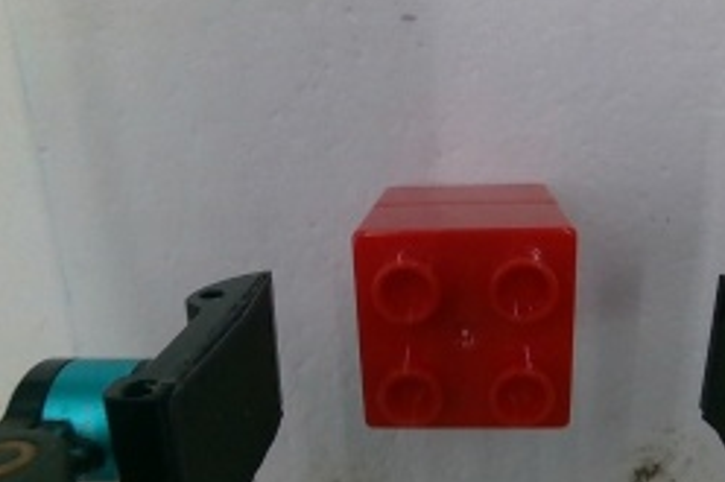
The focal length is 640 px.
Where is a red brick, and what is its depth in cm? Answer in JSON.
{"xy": [466, 308], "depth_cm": 9.0}
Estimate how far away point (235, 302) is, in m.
0.089
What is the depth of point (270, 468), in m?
0.148
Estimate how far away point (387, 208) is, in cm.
10.5
